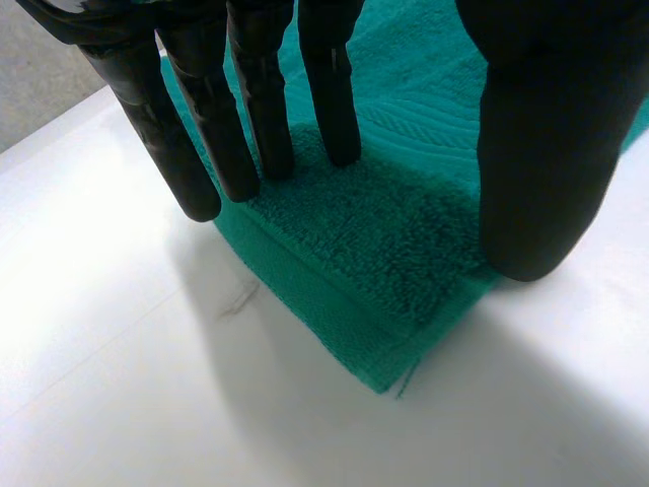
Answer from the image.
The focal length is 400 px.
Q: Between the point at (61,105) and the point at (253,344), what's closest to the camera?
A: The point at (253,344).
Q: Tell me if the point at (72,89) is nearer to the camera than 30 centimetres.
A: No.
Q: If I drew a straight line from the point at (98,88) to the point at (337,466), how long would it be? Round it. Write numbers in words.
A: Sixty-four centimetres.
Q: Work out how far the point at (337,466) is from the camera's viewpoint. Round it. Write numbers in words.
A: Nine centimetres.
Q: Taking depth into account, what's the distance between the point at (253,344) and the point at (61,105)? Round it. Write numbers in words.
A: Sixty centimetres.
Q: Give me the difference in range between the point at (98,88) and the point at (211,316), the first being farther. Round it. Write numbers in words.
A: Forty-three centimetres.
